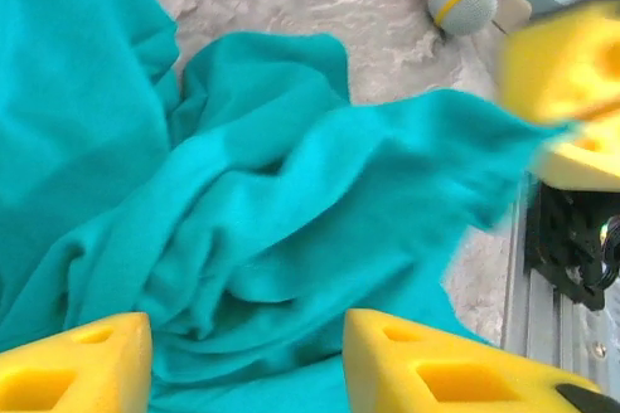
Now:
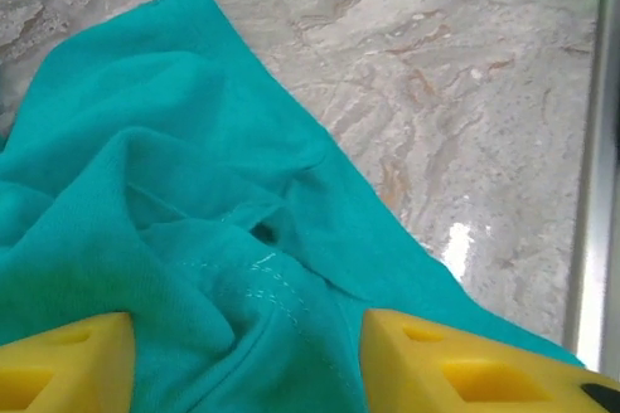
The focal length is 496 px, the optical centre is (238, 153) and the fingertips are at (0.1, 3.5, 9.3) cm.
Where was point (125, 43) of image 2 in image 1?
[282, 54]
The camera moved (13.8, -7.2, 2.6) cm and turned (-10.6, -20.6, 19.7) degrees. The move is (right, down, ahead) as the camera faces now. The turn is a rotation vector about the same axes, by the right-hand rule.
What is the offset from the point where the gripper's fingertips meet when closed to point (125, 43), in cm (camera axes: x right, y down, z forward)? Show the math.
Same point in image 1: (282, 54)
Lens distortion: small
Corrected for the turn = (282, 54) rotated by (10.6, 20.6, -19.7) degrees = (421, -104)
Parallax in x = 421 − 125 = 296 px
Pixels from centre = 421 − 238 = 183 px
Depth = (focal length × move right − pixels from centre × move ahead) / parallax = (496 × 13.8 − 183 × 2.6) / 296 = (6844.8 − 475.8) / 296 = 6369 / 296 = 21.5 cm
Right of the camera = (x − centre x) × depth / focal length = (125 − 238) × 21.5 / 496 = -4.9 cm
Down from the camera = (y − centre y) × depth / focal length = (43 − 153) × 21.5 / 496 = -4.8 cm
From the fingertips = (right, down, depth) − fingertips = (-4.9, -4.8, 21.5) − (0.1, 3.5, 9.3) = (-5.0, -8.3, 12.2) cm
Between the fingers? no
